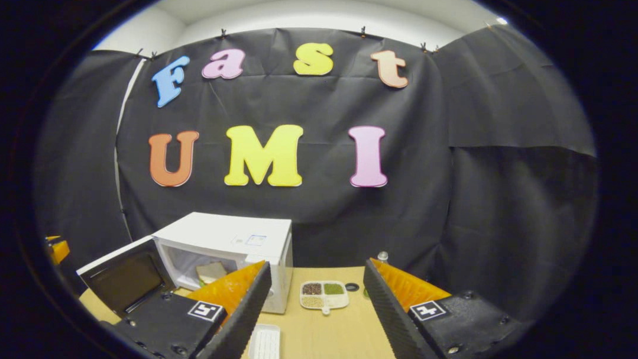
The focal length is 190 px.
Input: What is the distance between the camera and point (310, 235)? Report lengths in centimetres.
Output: The depth is 84.2 cm.
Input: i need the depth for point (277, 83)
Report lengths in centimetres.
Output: 78.2 cm from the camera.
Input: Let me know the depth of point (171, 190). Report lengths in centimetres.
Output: Depth: 75.4 cm.
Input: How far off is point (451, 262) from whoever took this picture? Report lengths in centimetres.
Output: 72.2 cm or so.
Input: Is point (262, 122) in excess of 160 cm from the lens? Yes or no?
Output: no
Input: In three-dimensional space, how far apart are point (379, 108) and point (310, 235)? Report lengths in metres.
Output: That's roughly 0.756 m.
